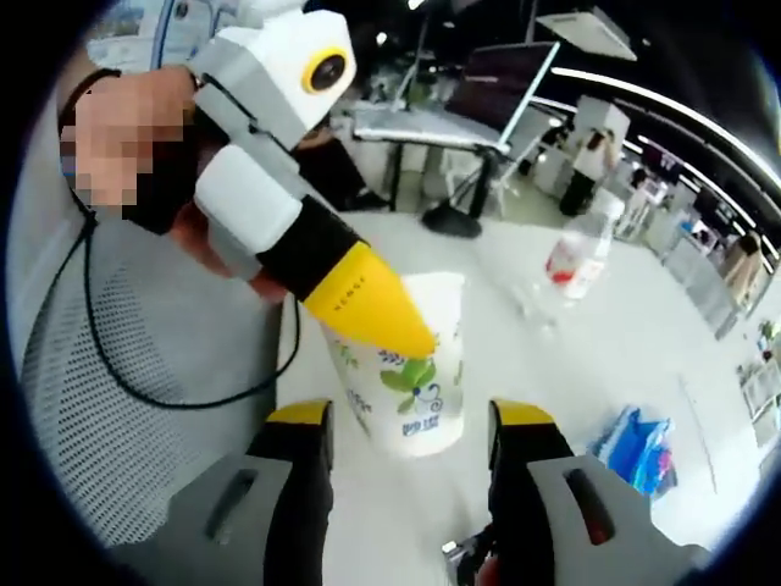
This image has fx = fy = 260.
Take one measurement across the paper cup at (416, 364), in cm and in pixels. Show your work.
Physical size: about 5.6 cm
Endpoints: (334, 364), (463, 364)
Size in the image = 463 - 334 = 129 px
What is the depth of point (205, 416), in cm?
14.8
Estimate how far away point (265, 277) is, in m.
0.101
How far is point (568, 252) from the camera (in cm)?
22.0
